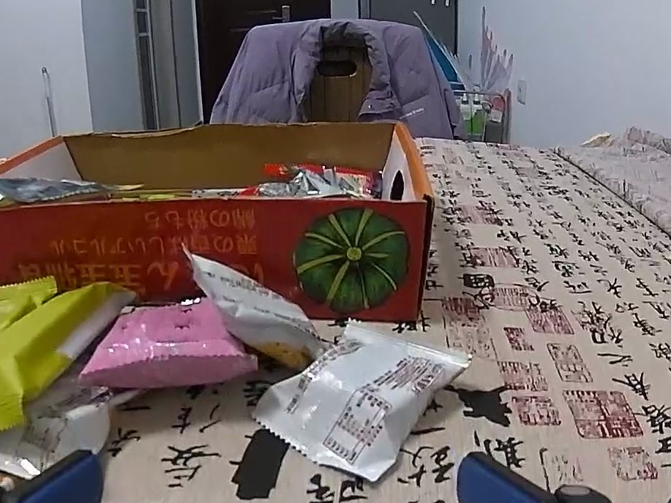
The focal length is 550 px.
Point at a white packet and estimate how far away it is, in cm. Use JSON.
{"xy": [365, 392], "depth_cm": 21.3}
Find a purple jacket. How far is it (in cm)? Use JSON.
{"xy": [276, 74], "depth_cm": 119.9}
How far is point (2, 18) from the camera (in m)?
2.342
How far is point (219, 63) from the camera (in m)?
4.431
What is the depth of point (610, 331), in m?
0.279
